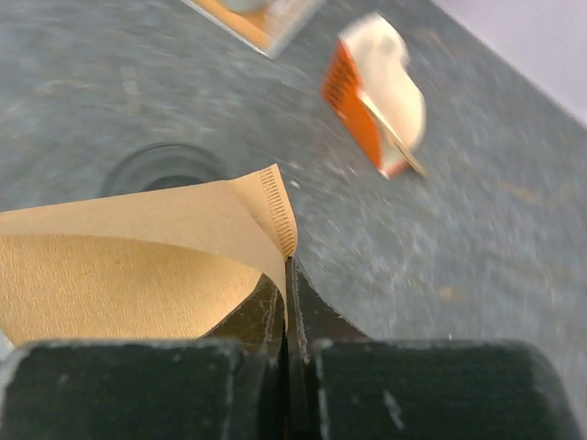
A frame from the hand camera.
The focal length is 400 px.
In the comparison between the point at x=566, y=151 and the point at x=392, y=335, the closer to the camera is the point at x=392, y=335.
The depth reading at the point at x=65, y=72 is 471 millimeters.
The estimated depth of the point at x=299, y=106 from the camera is 510 millimeters.
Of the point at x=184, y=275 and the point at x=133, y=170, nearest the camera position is the point at x=184, y=275.
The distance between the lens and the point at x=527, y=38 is 535 millimeters.
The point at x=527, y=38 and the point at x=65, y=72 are 601 millimeters apart.
